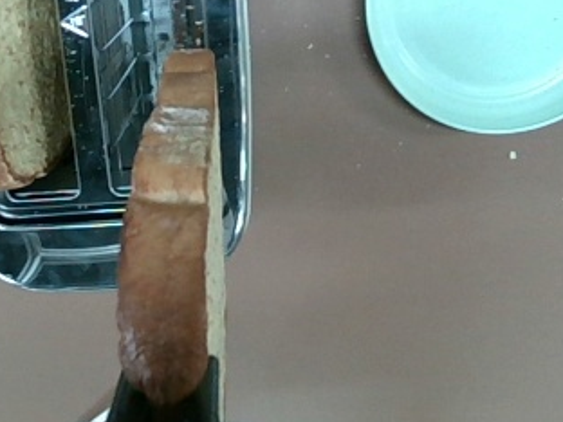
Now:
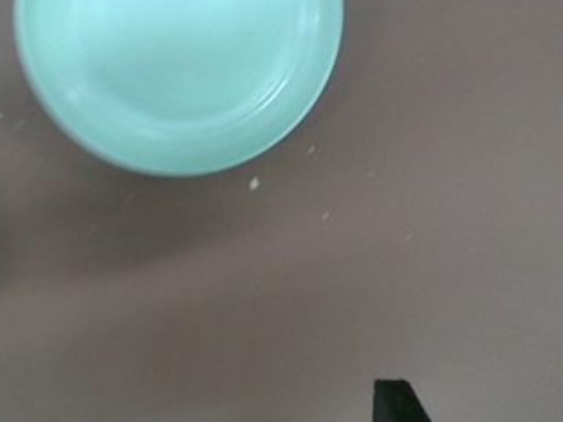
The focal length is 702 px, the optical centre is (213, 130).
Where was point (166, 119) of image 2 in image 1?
[459, 79]
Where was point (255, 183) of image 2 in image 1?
[514, 154]
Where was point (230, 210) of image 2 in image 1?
[483, 174]
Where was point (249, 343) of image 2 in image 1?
[460, 300]
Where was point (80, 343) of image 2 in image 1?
[313, 266]
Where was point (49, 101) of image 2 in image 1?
[374, 39]
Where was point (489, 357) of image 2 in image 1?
out of view
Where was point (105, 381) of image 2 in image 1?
[323, 305]
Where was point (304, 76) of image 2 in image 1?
out of view
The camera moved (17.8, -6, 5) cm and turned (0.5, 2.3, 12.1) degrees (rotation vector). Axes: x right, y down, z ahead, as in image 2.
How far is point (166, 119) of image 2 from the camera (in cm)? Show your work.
Same point in image 1: (459, 79)
Lens distortion: small
With the camera's turn undone = (459, 79) rotated by (-0.5, -2.3, -12.1) degrees = (413, 39)
Shift in x = 413 − 166 = 247 px
Pixels from centre = 413 − 213 = 200 px
Depth = (focal length × move right − pixels from centre × move ahead) ÷ shift = (702 × 17.8 − 200 × 5) ÷ 247 = (12495.6 − 1000) ÷ 247 = 11495.6 ÷ 247 = 46.5 cm
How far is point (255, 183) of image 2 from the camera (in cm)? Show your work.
Same point in image 1: (514, 154)
Lens distortion: small
With the camera's turn undone = (514, 154) rotated by (-0.5, -2.3, -12.1) degrees = (480, 100)
Shift in x = 480 − 255 = 225 px
Pixels from centre = 480 − 213 = 267 px
Depth = (focal length × move right − pixels from centre × move ahead) ÷ shift = (702 × 17.8 − 267 × 5) ÷ 225 = (12495.6 − 1335) ÷ 225 = 11160.6 ÷ 225 = 49.6 cm
